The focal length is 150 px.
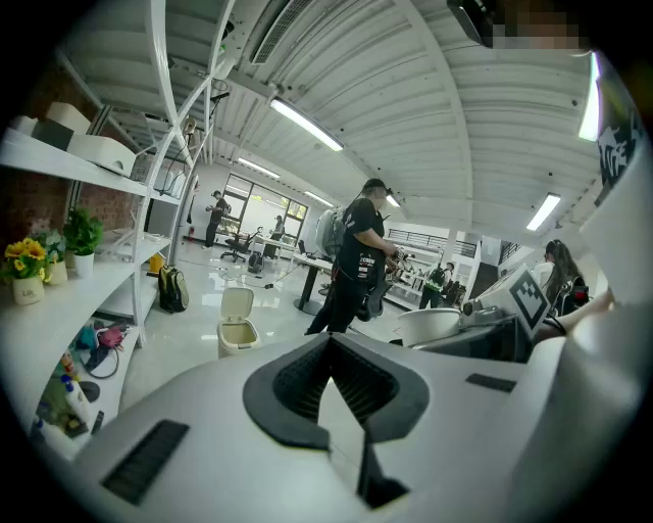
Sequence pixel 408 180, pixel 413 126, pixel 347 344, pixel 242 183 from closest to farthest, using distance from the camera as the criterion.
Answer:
pixel 347 344, pixel 413 126, pixel 408 180, pixel 242 183

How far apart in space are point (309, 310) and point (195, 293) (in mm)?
1557

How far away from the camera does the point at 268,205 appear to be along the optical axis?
4844mm

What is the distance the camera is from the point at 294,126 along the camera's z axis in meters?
2.201

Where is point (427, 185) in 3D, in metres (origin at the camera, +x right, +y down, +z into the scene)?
(2.103, -1.582, 2.734)

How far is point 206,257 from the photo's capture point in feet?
9.549

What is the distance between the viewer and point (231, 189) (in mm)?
4457

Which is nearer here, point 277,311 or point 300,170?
point 277,311

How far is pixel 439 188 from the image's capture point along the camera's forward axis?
8.660 feet

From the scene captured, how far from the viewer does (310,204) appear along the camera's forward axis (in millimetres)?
5178

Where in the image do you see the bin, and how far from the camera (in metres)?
(236, 323), 0.827 metres

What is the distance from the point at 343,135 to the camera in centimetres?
220.1

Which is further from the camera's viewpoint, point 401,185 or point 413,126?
point 401,185

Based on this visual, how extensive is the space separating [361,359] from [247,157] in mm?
5167

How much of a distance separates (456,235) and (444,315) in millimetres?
5033

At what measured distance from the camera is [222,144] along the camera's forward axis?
10.066ft

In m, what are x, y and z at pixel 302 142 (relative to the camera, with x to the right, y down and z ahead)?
(-0.498, -2.372, 2.640)

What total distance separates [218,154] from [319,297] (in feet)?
17.342
